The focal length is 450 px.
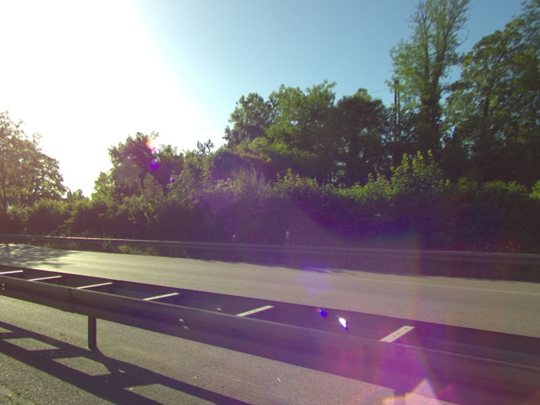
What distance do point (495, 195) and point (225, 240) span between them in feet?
39.6

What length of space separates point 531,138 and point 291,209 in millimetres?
19956

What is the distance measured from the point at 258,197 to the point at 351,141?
62.9 feet

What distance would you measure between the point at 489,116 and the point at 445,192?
79.7 ft

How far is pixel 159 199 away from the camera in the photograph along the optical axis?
2696cm

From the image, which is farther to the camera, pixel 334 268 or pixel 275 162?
pixel 275 162

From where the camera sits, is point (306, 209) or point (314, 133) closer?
point (306, 209)

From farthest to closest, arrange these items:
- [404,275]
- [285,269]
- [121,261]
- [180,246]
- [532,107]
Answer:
1. [532,107]
2. [180,246]
3. [121,261]
4. [285,269]
5. [404,275]

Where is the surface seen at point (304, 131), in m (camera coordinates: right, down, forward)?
(2.94, -6.12, 40.62)

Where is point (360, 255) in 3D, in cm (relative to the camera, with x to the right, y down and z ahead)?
(329, 191, 1718)

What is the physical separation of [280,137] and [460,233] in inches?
1063

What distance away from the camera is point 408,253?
641 inches

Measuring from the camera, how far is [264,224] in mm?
21486

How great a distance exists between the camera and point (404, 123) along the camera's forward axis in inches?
1627

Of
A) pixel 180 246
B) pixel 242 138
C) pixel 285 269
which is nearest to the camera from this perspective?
pixel 285 269

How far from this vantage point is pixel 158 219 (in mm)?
26117

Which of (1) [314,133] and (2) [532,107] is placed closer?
(2) [532,107]

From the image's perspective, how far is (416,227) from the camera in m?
18.2

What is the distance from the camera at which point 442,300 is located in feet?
34.0

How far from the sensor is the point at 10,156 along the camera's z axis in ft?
132

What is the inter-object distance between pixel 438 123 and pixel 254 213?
2389cm

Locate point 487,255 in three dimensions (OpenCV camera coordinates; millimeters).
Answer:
(6725, 1629, 14946)

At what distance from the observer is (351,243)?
62.2 feet
